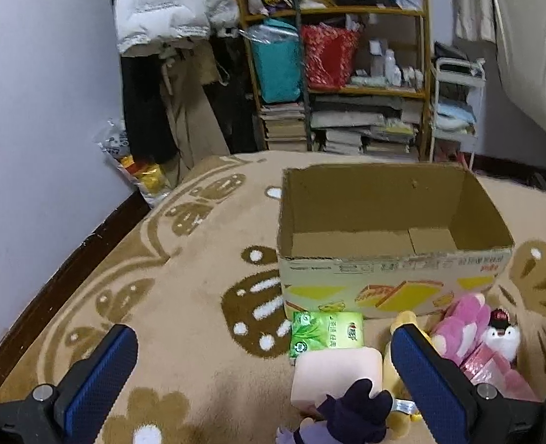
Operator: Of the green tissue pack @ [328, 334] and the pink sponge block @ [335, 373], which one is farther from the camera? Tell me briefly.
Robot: The more distant is the green tissue pack.
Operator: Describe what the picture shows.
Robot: A cardboard box sits on a brown patterned blanket with soft toys and small packages in front of it, two dark gripper fingers reach in from the bottom corners, and shelves full of belongings stand at the back.
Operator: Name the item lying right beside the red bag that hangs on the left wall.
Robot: The red bag isn't on the left wall; it's on the shelf at the back, beside a teal bag.
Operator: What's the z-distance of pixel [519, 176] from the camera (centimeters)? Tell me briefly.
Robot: About 117.5 cm from the camera.
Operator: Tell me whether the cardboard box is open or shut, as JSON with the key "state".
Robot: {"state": "open"}
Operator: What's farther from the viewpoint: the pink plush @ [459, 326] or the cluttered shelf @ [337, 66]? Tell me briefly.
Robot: The cluttered shelf, by depth.
